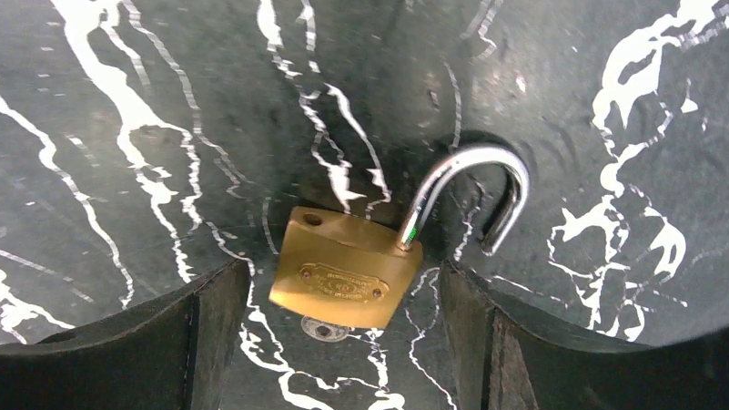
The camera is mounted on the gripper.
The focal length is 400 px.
Is the padlock less than 1.2 inches from the gripper's fingertips?
Answer: yes
